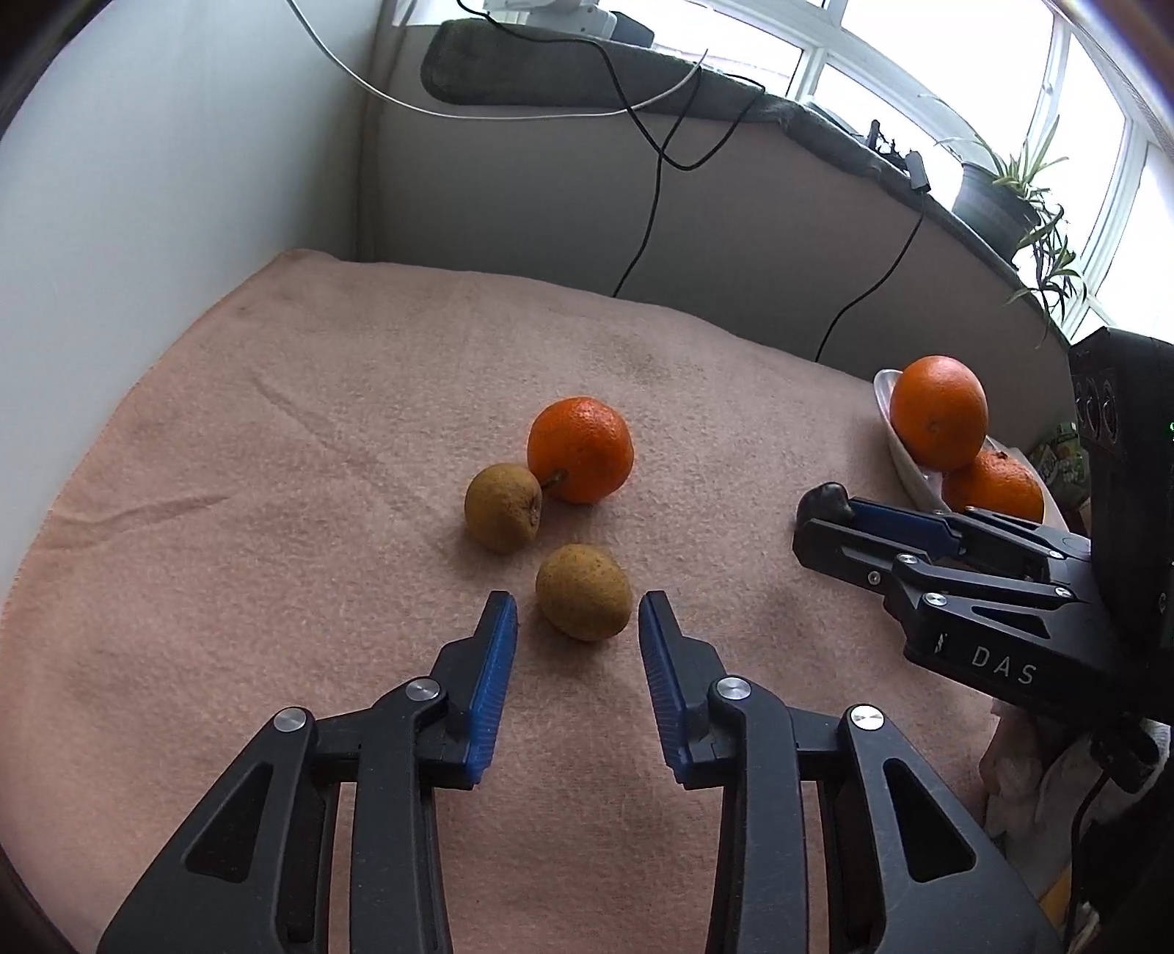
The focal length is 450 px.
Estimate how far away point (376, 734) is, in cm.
6.3
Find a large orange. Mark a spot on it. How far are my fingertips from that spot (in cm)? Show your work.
Where the fingertips would meet: at (577, 605), depth ≈ 13.1 cm
Large orange: at (580, 455), depth ≈ 14.6 cm
Ahead = object depth - fingertip depth = 14.6 - 13.1 = 1.5 cm
Right of the fingertips ≈ 0.1 cm
Down from the fingertips ≈ -4.5 cm
Straight-line distance = √(ahead² + right² + down²) = √(1.5² + 0.1² + (-4.5)²) = 4.7 cm
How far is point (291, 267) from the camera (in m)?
0.224
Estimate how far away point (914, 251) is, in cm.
34.3
